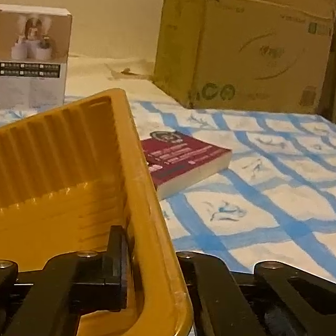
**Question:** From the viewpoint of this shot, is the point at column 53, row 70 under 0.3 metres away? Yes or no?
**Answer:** No

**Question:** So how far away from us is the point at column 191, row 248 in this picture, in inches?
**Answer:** 14.3 inches from the camera.

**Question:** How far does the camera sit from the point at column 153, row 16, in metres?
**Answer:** I'd say 1.248 metres.

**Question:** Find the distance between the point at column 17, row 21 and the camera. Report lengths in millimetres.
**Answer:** 586 millimetres.

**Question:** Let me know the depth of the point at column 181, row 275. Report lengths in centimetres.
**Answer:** About 9.7 centimetres.

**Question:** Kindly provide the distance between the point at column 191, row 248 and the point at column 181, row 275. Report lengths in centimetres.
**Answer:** It comes to 27.0 centimetres.

